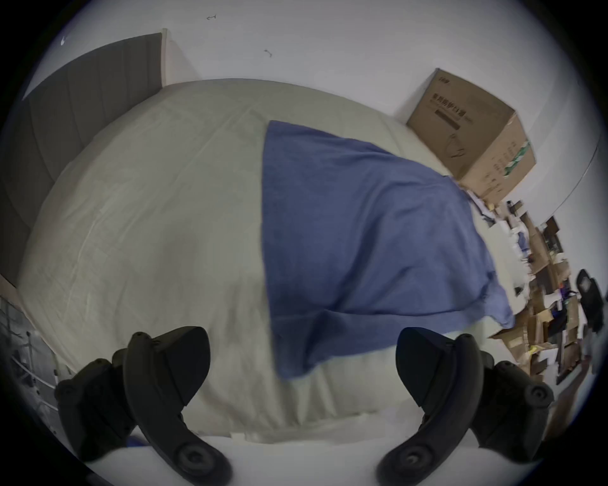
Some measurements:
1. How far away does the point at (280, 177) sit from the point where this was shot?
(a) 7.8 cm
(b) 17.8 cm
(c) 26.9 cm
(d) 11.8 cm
c
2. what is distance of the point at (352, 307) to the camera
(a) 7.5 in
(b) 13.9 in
a
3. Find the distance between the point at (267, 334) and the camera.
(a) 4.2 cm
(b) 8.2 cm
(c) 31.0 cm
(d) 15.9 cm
d
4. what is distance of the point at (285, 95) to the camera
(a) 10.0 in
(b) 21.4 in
b
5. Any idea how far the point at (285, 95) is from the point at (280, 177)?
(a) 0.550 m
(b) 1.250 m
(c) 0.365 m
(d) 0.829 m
a
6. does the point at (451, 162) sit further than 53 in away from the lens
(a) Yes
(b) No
b
